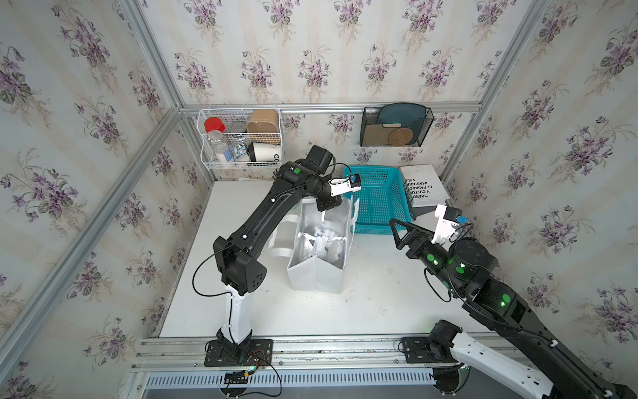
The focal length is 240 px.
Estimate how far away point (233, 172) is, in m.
1.240
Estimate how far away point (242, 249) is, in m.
0.486
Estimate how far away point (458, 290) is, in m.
0.492
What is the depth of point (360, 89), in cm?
94.7
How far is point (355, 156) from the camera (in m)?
1.181
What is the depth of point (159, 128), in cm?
84.8
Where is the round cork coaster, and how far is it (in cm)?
(397, 137), 99.3 cm
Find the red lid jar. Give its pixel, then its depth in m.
(212, 123), 0.940 m
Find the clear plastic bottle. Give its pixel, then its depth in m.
(218, 147), 0.933 m
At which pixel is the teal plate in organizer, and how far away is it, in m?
(404, 115), 0.945 m
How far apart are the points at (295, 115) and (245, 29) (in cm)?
33.8
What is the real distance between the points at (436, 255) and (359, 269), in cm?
43.2
